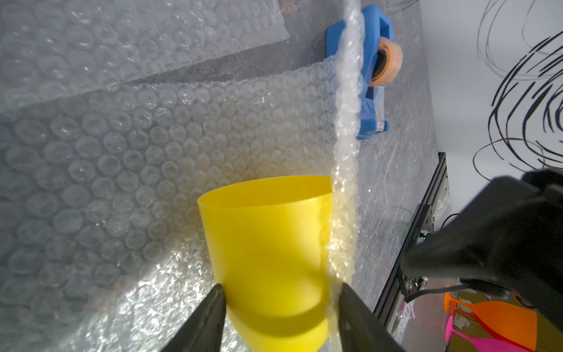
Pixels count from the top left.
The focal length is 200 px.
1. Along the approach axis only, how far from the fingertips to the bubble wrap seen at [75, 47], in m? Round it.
0.05 m in the pointing direction.
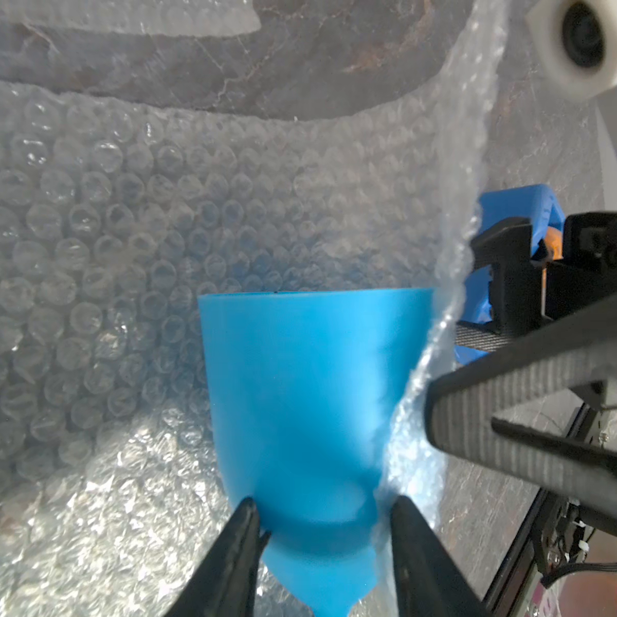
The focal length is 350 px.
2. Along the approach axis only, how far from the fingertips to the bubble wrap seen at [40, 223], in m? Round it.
0.04 m in the pointing direction.
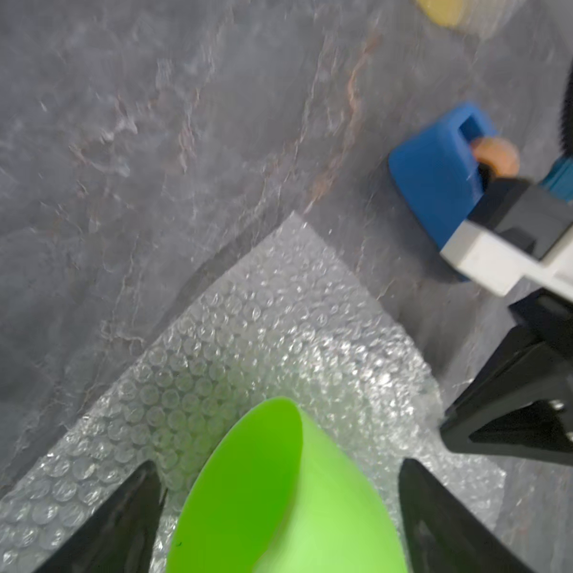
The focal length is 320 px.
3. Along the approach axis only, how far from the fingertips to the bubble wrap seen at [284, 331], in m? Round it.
0.10 m in the pointing direction.
